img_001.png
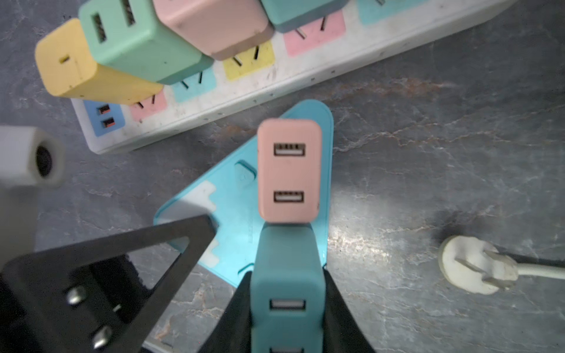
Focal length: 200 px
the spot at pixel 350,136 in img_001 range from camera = 146 mm
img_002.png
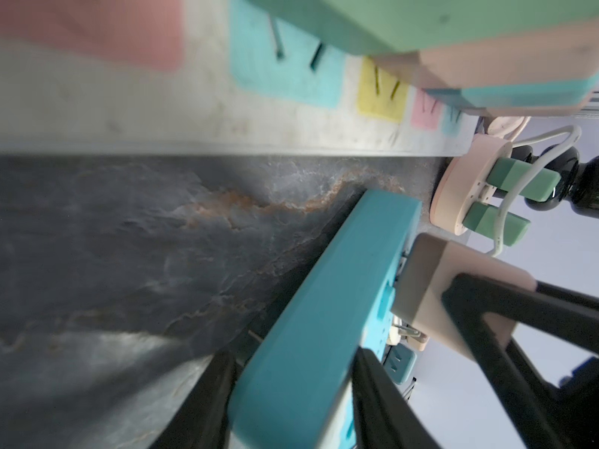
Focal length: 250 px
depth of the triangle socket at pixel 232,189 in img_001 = 131 mm
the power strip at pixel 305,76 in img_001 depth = 120 mm
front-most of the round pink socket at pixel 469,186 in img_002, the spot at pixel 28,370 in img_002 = the spot at pixel 28,370 in img_002
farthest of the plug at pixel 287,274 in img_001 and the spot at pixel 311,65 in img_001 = the spot at pixel 311,65 in img_001
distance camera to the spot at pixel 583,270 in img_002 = 538 mm
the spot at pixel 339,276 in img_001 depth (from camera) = 167 mm
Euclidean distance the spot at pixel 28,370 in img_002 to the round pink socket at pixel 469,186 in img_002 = 295 mm
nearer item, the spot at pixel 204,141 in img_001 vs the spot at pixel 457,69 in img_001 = the spot at pixel 457,69 in img_001
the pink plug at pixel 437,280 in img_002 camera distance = 112 mm
